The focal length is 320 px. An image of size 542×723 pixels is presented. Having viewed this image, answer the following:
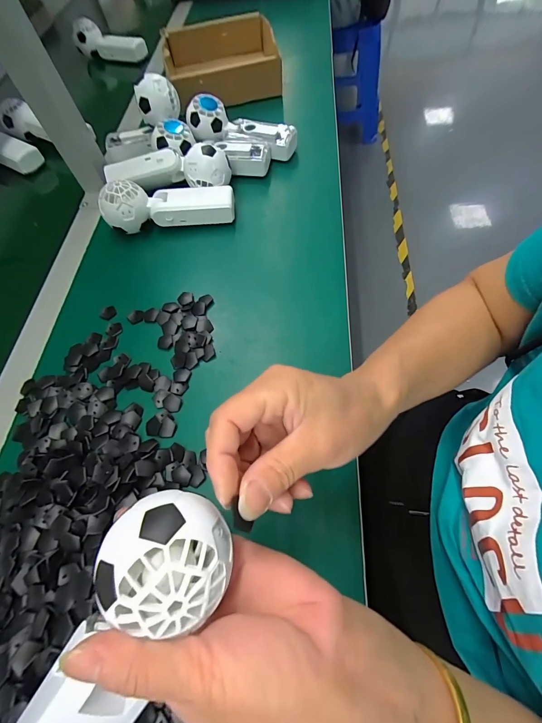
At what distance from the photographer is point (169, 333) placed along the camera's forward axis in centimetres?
35.9

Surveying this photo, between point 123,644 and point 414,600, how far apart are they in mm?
269

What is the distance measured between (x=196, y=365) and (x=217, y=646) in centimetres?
24.4

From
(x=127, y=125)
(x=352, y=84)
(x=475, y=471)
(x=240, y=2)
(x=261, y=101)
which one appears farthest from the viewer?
(x=352, y=84)

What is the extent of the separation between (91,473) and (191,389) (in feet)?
0.377

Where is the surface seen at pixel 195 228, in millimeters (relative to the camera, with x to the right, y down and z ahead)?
(-103, -180, 431)

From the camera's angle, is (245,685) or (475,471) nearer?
(245,685)

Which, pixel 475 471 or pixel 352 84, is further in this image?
pixel 352 84

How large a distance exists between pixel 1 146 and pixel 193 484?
666 millimetres

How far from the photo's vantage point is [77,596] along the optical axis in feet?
0.788

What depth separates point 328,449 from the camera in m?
0.171

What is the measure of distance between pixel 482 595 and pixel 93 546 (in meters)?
0.294

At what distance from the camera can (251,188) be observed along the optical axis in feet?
1.532

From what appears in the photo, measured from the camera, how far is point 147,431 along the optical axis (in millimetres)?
314

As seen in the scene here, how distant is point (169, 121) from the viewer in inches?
17.85

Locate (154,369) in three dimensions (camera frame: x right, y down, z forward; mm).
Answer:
(-125, 9, 342)

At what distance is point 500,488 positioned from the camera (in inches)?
8.30

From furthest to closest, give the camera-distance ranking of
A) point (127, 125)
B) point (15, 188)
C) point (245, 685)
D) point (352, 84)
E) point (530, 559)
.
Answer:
point (352, 84), point (15, 188), point (127, 125), point (530, 559), point (245, 685)

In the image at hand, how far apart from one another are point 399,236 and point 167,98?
1.273m

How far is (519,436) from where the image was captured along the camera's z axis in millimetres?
203

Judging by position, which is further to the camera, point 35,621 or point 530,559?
point 35,621

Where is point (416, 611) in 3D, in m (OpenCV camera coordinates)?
(0.129, 0.222, 0.283)

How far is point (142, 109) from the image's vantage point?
1.492 feet
